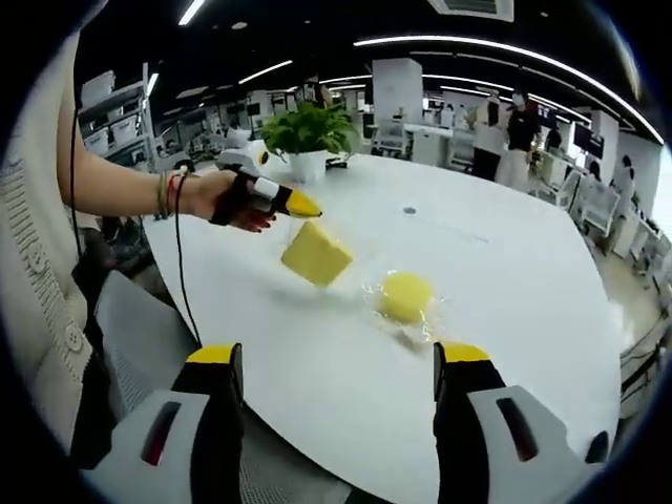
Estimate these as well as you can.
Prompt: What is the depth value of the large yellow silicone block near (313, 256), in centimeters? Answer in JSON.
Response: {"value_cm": 31.9}

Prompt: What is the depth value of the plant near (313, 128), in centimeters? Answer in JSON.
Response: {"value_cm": 72.5}

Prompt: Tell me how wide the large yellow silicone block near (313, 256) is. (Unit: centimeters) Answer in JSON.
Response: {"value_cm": 8.3}

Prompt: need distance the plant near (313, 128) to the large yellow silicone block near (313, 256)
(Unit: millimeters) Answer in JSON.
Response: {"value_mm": 610}

